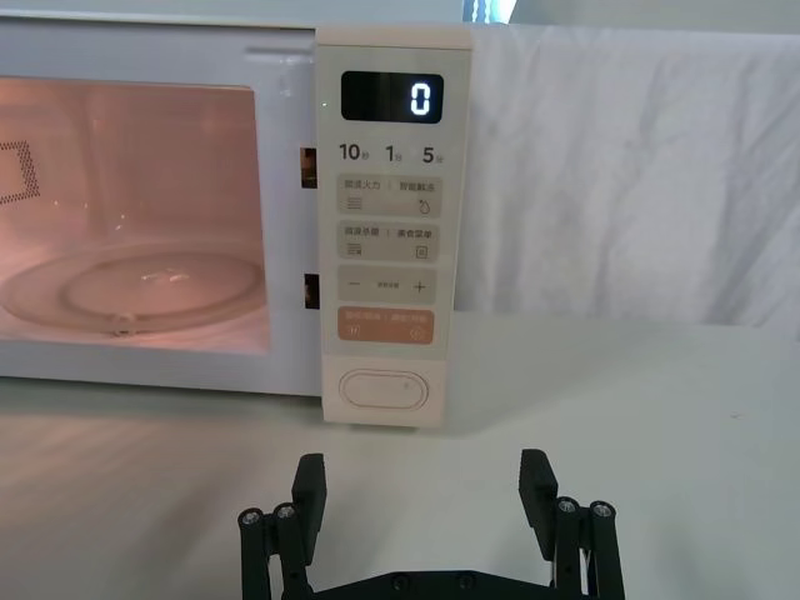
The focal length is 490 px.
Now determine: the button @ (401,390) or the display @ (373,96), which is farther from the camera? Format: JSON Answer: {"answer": "button"}
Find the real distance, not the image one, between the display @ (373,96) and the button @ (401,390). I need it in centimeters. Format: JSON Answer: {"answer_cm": 17.8}
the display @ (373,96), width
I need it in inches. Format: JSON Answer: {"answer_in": 0.9}
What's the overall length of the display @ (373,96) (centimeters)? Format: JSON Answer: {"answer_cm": 5.2}
